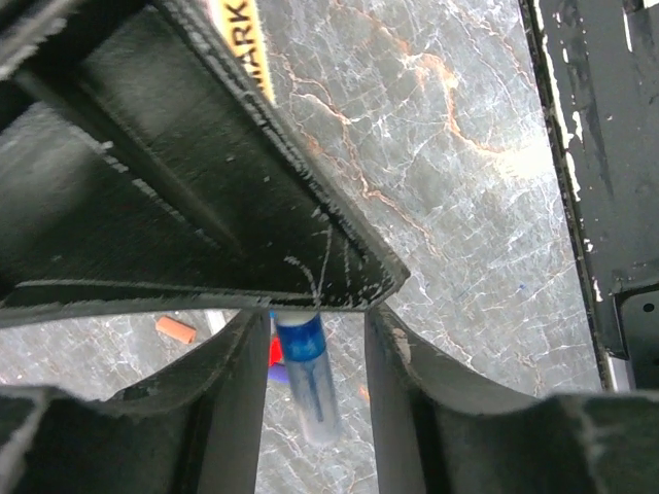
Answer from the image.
**Question:** distance from camera to the surface at (85,345)? Answer in a sentence.
**Answer:** The camera is separated from the surface at (85,345) by 16 in.

**Question:** i need the depth for the surface at (519,248)
Answer in a sentence.
**Answer:** Along the camera's viewing axis, the surface at (519,248) is 11 in out.

**Question:** Need to know how much deeper the surface at (192,327) is than the surface at (307,305). Answer in a sentence.
**Answer:** Along the optical axis, the surface at (192,327) is offset behind the surface at (307,305) by 10 in.

**Question:** Compared with the surface at (620,302), is the surface at (53,212) farther from the camera? Return a boolean.
**Answer:** false

**Question:** What's the length of the vector from the surface at (519,248) to the surface at (53,212)? Answer in a sentence.
**Answer:** distance from the surface at (519,248) to the surface at (53,212) is roughly 11 in

**Question:** How far is the surface at (298,358) from me, looking through this camera? Answer in a sentence.
**Answer:** The distance between the lens and the surface at (298,358) is 4 in.

